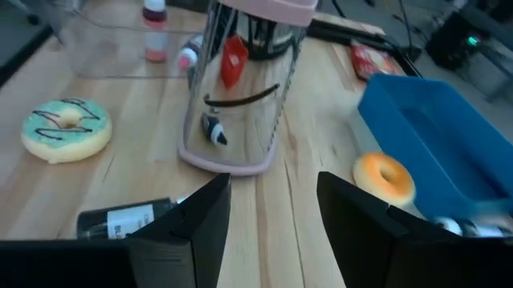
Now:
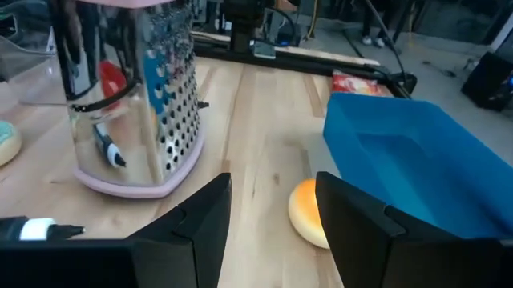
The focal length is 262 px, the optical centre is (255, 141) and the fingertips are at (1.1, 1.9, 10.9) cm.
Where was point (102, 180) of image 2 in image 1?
[206, 159]
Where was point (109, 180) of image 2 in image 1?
[211, 159]
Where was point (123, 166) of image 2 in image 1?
[225, 144]
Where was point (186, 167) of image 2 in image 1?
[273, 146]
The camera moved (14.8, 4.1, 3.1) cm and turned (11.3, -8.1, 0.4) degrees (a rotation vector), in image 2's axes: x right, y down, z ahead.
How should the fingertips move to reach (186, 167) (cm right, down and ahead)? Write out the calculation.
Same point in image 1: (273, 146)
Lens distortion: small
Without the rotation = (273, 146) rotated by (-11.3, 8.1, -0.4) degrees = (312, 199)
Disparity in x = 312 - 186 = 126 px
Pixels from centre = 312 - 255 = 57 px
Depth = (focal length * move right - pixels from centre * move ahead) / disparity = (262 * 14.8 - 57 * 3.1) / 126 = (3877.6 - 176.7) / 126 = 3700.9 / 126 = 29.4 cm
Right of the camera = (x - centre x) * depth / focal length = (186 - 255) * 29.4 / 262 = -7.7 cm
Down from the camera = (y - centre y) * depth / focal length = (167 - 141) * 29.4 / 262 = 2.9 cm
Offset = (right, down, depth) - fingertips = (-7.7, 2.9, 29.4) - (1.1, 1.9, 10.9) = (-8.8, 1.0, 18.5) cm
Between the fingers? no
